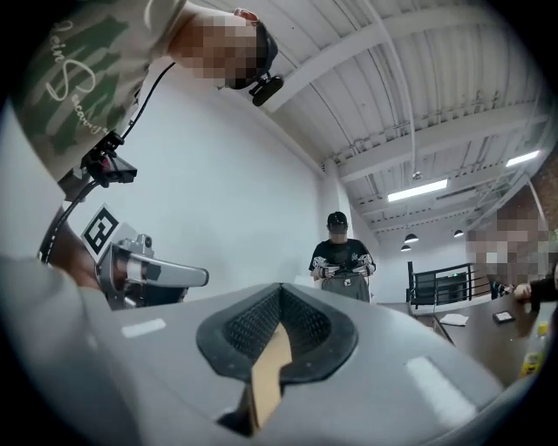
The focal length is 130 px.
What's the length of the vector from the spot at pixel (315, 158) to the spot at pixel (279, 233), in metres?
Roughly 1.512 m
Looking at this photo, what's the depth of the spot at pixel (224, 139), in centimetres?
Roughly 89.6 cm
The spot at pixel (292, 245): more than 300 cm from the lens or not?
No
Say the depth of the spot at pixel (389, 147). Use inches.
Roughly 57.3 in
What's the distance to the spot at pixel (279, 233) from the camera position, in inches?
Roughly 43.3 in
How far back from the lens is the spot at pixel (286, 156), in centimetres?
Roughly 145.6 cm
